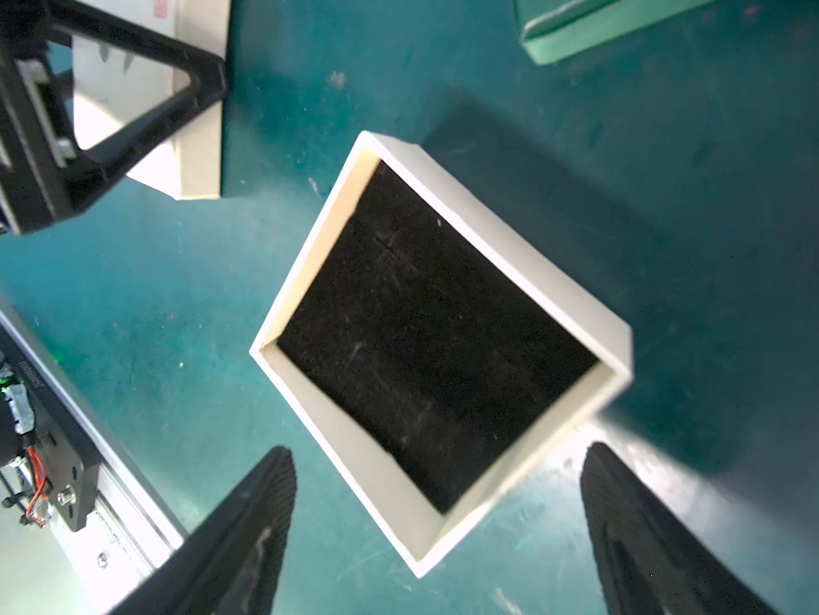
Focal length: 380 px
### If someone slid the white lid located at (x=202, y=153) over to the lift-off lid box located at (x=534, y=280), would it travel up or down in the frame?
Down.

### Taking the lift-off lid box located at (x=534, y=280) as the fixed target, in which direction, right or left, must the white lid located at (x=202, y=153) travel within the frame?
Right.

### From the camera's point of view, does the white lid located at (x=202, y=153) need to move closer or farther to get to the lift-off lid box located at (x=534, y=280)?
Closer.

